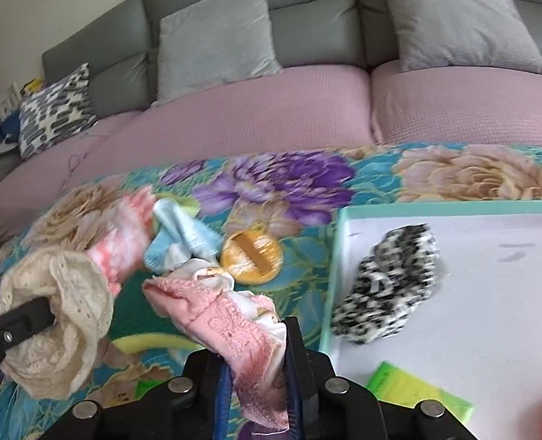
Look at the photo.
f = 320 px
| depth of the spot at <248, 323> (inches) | 4 |
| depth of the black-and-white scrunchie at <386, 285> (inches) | 7 |
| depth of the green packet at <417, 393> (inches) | 5 |
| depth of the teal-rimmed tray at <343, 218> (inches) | 10 |
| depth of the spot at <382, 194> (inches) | 12 |
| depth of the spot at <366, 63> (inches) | 33 |
